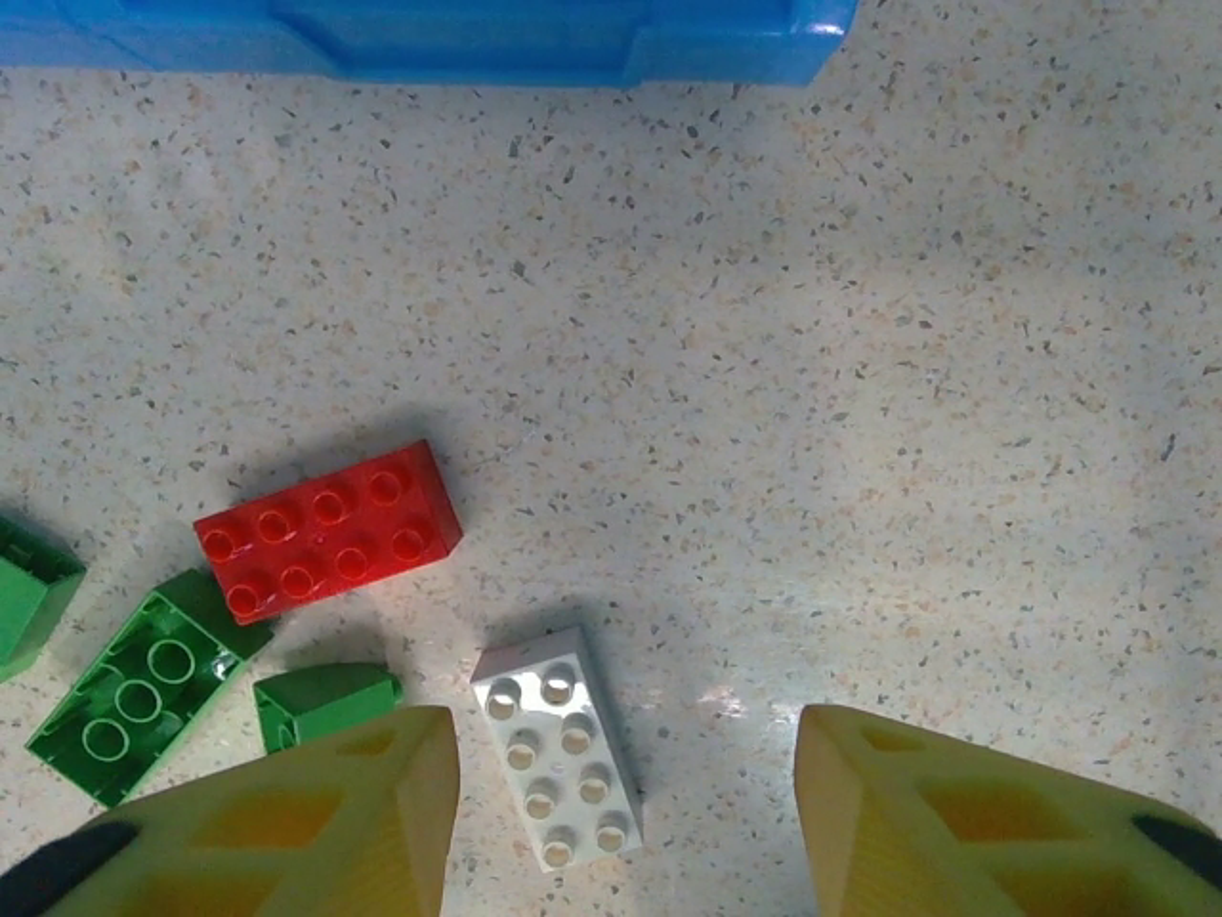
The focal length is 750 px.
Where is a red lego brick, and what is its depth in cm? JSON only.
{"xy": [346, 530], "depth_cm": 19.9}
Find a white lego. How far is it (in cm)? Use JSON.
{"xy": [545, 707], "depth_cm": 20.8}
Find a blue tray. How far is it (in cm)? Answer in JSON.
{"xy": [520, 42], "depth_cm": 15.6}
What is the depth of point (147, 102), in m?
0.20
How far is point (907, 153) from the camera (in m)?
0.20
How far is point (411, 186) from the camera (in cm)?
20.2
